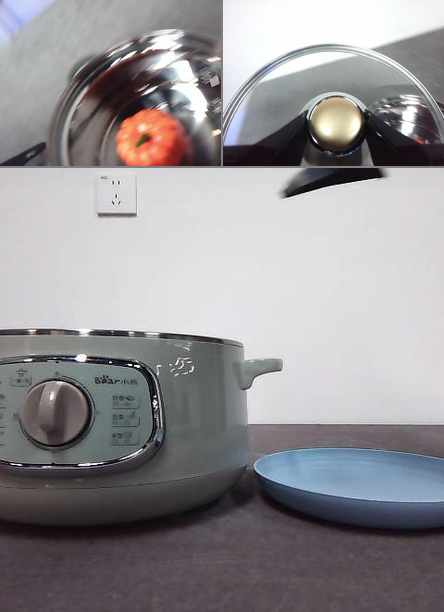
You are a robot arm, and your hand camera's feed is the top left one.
[request] How long is a straight line from the fingertips to the pumpkin at <150, 141>?
[1] 75 cm [2] 20 cm [3] 39 cm [4] 144 cm
[reply] [2]
